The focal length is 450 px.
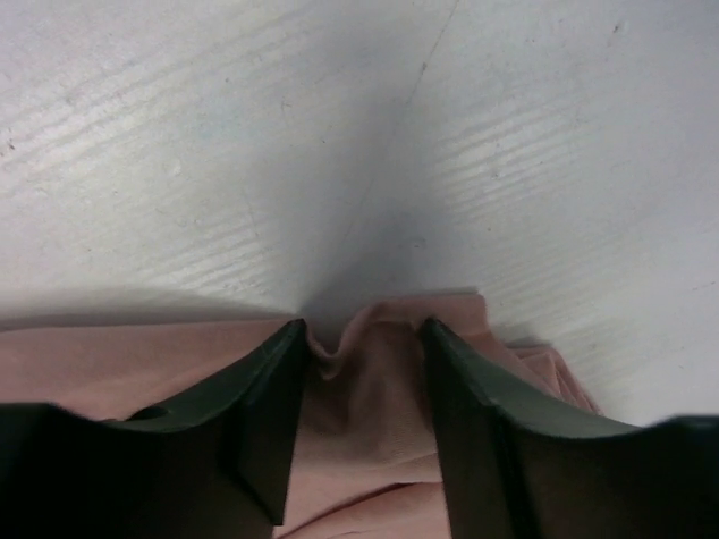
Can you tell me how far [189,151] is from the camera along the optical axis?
12.3cm

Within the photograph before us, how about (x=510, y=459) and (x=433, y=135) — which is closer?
(x=510, y=459)

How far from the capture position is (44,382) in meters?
0.143

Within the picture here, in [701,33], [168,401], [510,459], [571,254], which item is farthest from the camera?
[571,254]

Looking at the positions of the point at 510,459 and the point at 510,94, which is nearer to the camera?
the point at 510,459

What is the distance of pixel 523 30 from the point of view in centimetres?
11.0

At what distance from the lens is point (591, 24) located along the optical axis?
0.110 metres

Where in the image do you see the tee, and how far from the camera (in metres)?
(377, 395), 0.142 metres

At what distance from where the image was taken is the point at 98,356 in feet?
0.464

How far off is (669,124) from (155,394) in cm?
17.6

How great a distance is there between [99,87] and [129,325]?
0.242ft

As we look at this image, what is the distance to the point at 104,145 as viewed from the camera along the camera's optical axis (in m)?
0.122

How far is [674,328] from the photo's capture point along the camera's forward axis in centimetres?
15.3

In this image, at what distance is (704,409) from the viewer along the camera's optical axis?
17.1 centimetres

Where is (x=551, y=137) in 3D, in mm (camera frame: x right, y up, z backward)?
(53, 36, -122)

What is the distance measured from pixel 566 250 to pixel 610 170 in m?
0.026

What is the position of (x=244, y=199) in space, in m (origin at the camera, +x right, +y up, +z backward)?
(-0.033, 0.020, -0.130)
